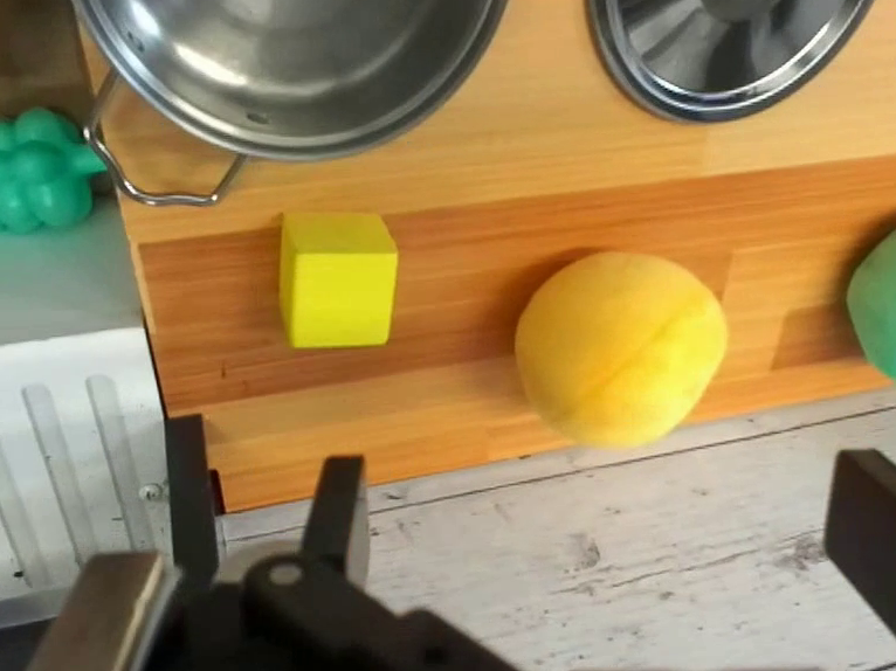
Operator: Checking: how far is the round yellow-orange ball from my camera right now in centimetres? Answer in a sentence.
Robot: The round yellow-orange ball sits about 24.3 cm away.
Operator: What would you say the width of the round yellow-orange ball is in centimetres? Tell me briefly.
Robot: 6.0 cm
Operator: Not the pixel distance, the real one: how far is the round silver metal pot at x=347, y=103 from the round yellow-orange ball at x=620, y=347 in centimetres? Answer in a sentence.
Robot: I'd say 9.9 cm.
